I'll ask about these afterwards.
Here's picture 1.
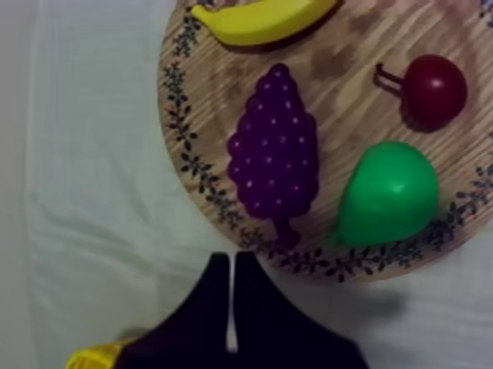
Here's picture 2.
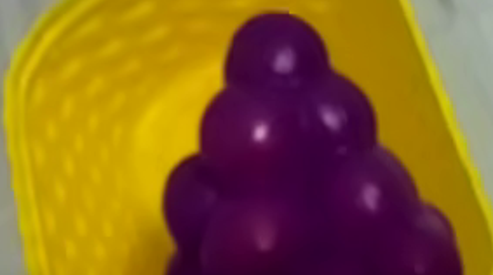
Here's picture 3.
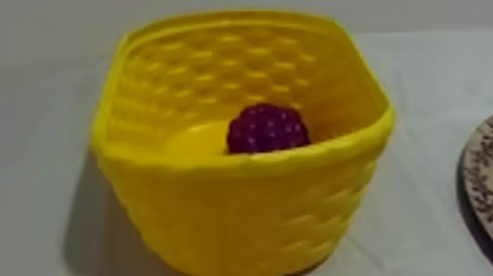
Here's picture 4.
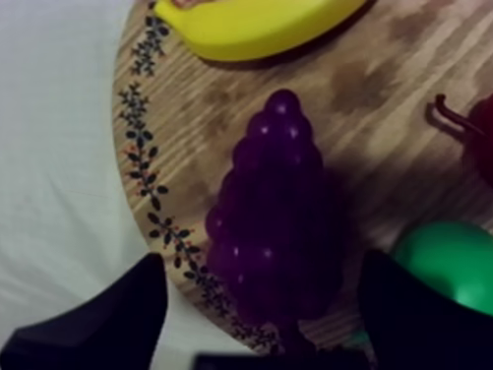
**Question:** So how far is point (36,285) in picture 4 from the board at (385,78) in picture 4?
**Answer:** 34.7cm

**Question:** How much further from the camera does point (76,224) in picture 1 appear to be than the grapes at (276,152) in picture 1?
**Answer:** 14.5cm

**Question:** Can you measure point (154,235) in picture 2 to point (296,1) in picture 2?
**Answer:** 15.5cm

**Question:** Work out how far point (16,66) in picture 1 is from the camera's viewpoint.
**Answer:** 39.7cm

